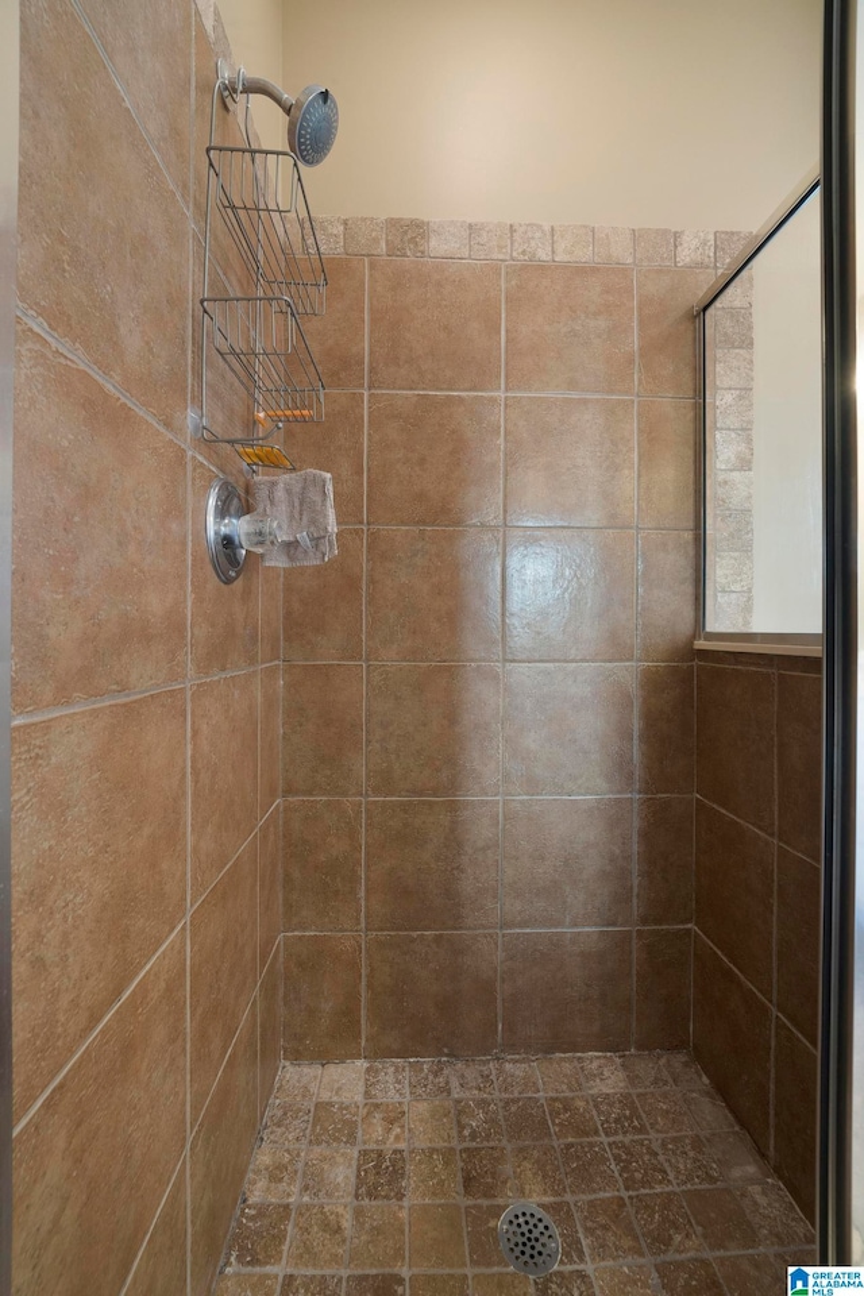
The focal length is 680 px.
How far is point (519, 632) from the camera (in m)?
1.376
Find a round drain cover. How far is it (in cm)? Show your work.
Pixel: (529, 1238)
Edge pixels: (512, 1206), (546, 1272)
Span in pixels = sqrt((546 - 512)^2 + (1272 - 1206)^2) = 74 px
Real span: about 11.2 cm
Depth = focal length * real span / span in pixels = 680 * 11.2 / 74 = 102.9 cm
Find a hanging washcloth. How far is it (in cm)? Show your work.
Pixel: (299, 517)
Edge pixels: (292, 473), (305, 566)
Span in pixels = sqrt((305 - 292)^2 + (566 - 473)^2) = 94 px
Real span: about 14.2 cm
Depth = focal length * real span / span in pixels = 680 * 14.2 / 94 = 102.7 cm
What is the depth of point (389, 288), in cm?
134.7
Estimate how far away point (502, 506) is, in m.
1.367
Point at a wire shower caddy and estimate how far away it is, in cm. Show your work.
Pixel: (267, 286)
Edge pixels: (222, 70), (273, 465)
Span in pixels = sqrt((273 - 222)^2 + (465 - 70)^2) = 398 px
Real span: about 66.1 cm
Depth = focal length * real span / span in pixels = 680 * 66.1 / 398 = 112.9 cm
